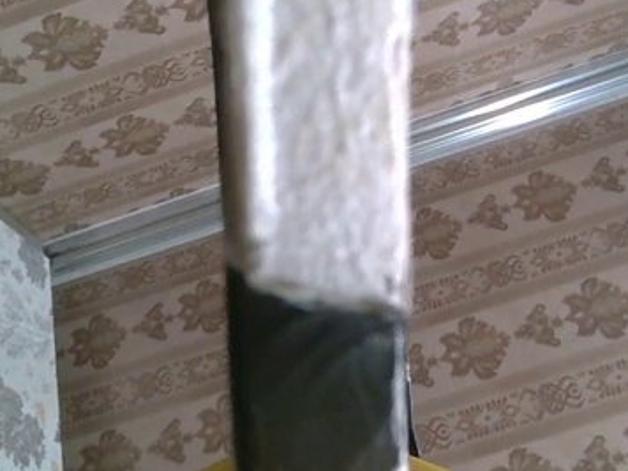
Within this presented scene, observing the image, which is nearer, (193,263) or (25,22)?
(25,22)

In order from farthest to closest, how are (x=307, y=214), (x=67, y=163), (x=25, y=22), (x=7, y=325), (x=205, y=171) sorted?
(x=205, y=171) → (x=67, y=163) → (x=7, y=325) → (x=25, y=22) → (x=307, y=214)

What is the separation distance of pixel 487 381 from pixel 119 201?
0.461 metres

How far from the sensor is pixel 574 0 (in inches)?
27.87

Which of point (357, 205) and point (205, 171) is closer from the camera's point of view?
point (357, 205)

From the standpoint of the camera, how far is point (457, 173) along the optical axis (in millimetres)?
808

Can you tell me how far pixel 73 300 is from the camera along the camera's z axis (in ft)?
2.741

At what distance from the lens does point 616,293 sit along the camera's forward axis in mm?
710

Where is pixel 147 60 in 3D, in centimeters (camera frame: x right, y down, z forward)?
(-15.5, -16.2, 63.8)

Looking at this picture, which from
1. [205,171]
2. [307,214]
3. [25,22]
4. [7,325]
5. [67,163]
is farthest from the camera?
[205,171]

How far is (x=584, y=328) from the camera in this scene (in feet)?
2.292

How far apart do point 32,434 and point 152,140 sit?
1.036ft

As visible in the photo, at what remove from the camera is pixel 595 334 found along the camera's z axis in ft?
2.280

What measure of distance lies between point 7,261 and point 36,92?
181 mm

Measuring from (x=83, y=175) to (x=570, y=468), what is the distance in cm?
58.0

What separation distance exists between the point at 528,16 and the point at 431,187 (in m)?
0.214

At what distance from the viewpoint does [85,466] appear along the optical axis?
0.734 meters

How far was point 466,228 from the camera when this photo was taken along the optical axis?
0.773 meters

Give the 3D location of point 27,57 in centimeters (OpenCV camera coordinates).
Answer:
(-25.1, -15.6, 59.9)

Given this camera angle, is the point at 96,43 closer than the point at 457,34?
Yes

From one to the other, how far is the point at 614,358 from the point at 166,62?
52.4 centimetres

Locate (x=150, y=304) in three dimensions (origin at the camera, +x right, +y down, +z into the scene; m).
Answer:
(-0.192, 0.081, 0.811)

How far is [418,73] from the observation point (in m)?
0.744
